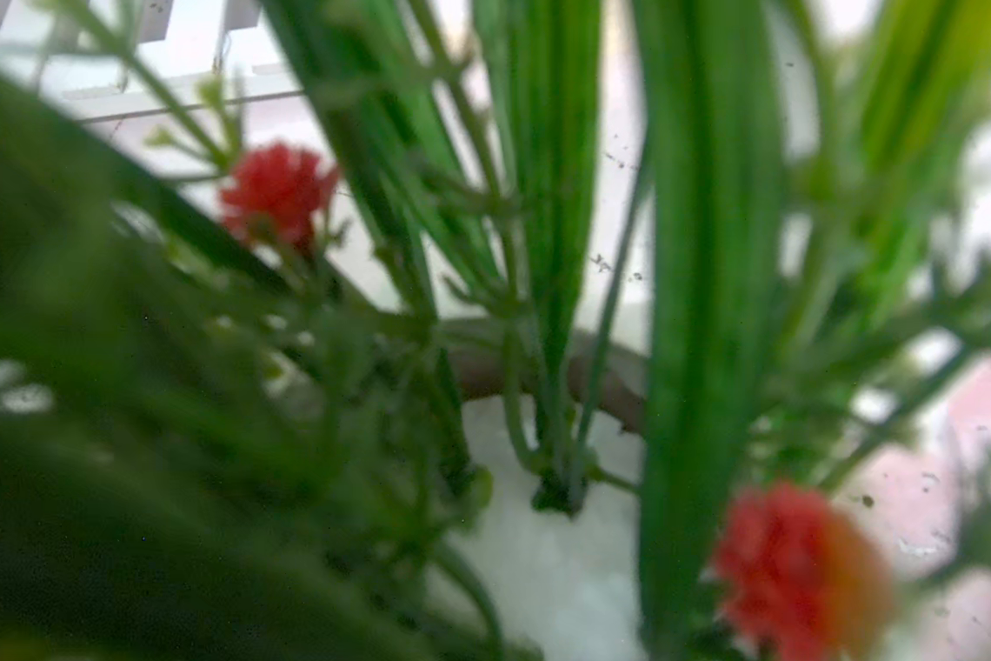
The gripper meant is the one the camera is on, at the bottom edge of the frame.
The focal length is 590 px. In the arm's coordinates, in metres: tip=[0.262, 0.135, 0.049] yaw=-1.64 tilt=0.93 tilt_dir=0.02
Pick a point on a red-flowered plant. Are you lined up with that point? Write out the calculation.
Red-flowered plant: at (784, 605)
Where the gripper would land, going straight down: (516, 644)
Error right in the picture ≈ 0.040 m
Error up in the picture ≈ 0.006 m
Picture right, in the arm's axes = (cos(yaw), sin(yaw)) = (cos(-1.64), sin(-1.64)) = (-0.069, -0.998)
Picture up, in the arm's axes = (-sin(yaw), cos(yaw)) = (0.998, -0.069)
Move = error right * picture right + error up * picture up = 0.040 * (-0.069, -0.998) + 0.006 * (0.998, -0.069) = (0.003, -0.040) m
New position = tip + move = (0.262, 0.135) + (0.003, -0.040) = (0.265, 0.095) m
Distance to move = sqrt(0.003^2 + (-0.040)^2) = 0.040 m
Lined up (within 0.02 m)? 0.040 >= 0.02, so no
